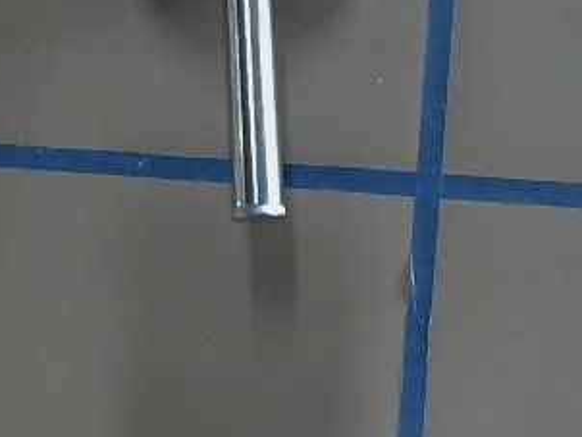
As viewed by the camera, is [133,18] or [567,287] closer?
[567,287]

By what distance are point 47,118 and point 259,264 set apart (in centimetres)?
10.9

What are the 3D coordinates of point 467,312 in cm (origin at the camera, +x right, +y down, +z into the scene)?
(7.0, 3.7, 35.4)

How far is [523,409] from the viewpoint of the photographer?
13.82 inches

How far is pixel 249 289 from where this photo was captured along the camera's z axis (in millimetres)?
366

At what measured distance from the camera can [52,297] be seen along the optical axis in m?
0.38

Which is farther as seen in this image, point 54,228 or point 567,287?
point 54,228

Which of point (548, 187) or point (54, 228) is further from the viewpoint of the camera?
point (54, 228)

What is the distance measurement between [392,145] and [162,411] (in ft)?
0.47

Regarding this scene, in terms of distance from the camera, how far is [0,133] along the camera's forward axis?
1.252 ft

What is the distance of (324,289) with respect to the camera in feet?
1.19

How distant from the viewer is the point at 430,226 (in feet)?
1.17

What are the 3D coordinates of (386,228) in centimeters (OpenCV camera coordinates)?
(3.9, 0.4, 35.9)

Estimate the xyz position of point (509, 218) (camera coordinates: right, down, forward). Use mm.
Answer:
(87, 0, 353)

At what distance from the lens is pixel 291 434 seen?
14.31 inches

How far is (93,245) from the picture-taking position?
375mm

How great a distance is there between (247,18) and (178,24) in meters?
0.06

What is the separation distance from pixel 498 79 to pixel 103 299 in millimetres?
185

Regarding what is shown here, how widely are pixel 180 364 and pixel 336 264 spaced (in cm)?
7.5

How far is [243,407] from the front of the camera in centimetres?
36.6

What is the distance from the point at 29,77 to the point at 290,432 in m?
0.18
